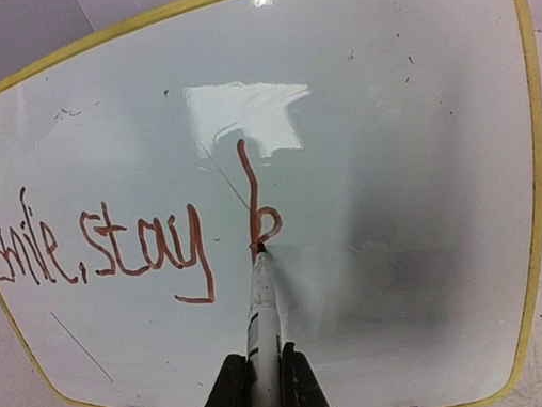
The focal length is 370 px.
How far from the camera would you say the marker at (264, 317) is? about 10.7 cm
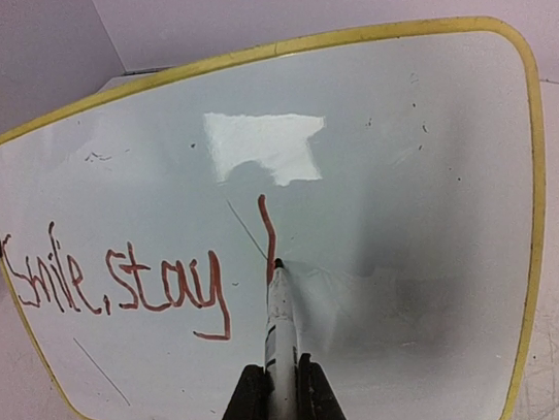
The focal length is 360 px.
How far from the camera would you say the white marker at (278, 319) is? about 11.2 cm
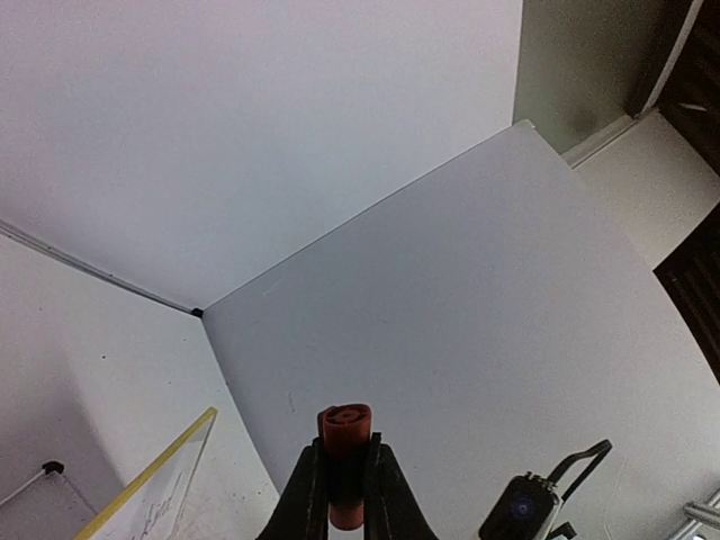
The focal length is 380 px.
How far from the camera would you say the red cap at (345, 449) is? about 8.5 cm
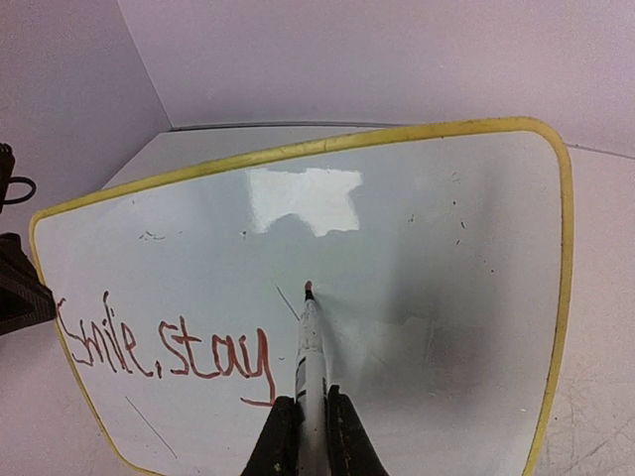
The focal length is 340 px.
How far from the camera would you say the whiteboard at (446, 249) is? about 12.4 cm
